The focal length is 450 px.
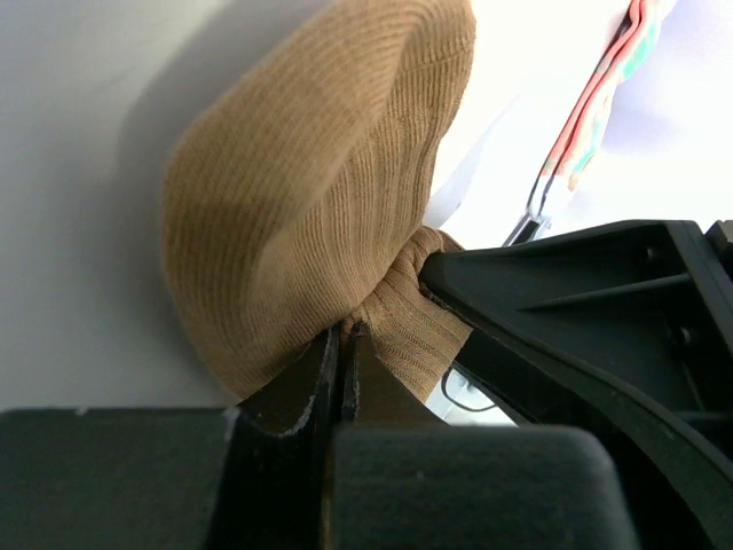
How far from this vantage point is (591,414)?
15.5 centimetres

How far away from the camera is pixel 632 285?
135 mm

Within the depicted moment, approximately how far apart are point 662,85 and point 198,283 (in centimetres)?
60.2

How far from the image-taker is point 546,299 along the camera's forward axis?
0.14 meters

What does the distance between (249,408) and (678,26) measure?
1.975 ft

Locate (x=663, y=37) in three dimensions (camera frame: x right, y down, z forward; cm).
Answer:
(32.5, -26.2, 48.2)

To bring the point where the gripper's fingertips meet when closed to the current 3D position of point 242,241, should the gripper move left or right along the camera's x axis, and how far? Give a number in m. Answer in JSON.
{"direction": "left", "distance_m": 0.021}

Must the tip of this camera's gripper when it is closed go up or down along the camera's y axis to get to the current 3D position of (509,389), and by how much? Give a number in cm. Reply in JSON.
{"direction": "down", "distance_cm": 2.3}

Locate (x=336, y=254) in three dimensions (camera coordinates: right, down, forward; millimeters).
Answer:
(-8, -6, 127)

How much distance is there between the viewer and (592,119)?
0.39 m

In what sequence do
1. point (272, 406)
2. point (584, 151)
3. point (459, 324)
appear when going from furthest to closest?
point (584, 151)
point (459, 324)
point (272, 406)

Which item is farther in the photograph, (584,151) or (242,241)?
(584,151)

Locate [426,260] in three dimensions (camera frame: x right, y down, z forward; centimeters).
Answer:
(2.2, -0.6, 15.7)

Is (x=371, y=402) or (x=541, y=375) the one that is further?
(x=541, y=375)

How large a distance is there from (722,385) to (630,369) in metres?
0.02

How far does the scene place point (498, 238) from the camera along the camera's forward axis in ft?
1.24

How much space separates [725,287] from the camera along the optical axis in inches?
4.94

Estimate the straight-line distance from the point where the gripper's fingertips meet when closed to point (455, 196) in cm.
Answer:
9.8

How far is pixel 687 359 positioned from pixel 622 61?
0.35 metres

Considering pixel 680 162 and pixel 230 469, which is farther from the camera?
pixel 680 162

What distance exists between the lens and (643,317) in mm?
138

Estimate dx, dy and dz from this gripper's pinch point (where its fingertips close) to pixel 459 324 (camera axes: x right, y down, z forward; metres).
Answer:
(0.040, -0.001, 0.010)

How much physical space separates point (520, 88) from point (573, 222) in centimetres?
53.3

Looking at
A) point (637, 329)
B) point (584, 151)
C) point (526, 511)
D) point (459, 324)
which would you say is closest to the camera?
point (526, 511)

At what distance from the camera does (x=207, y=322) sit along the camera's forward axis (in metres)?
0.10

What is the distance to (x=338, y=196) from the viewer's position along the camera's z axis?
117 millimetres
